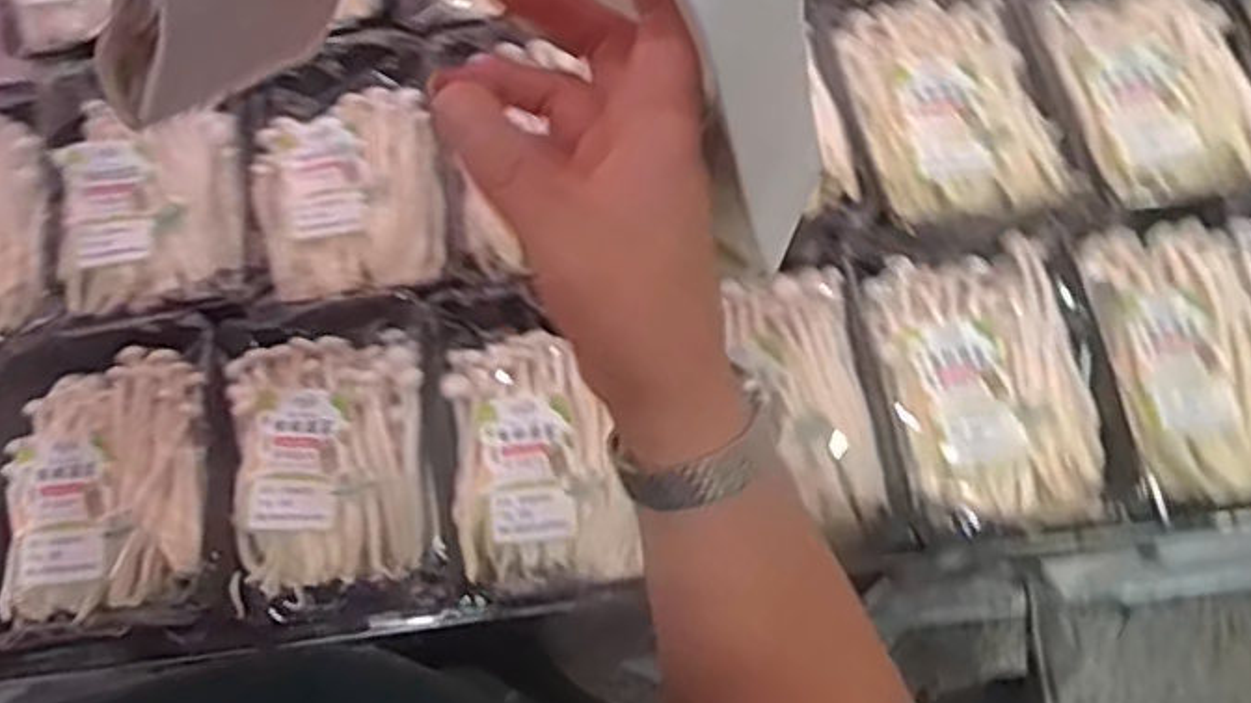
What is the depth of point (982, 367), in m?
0.558
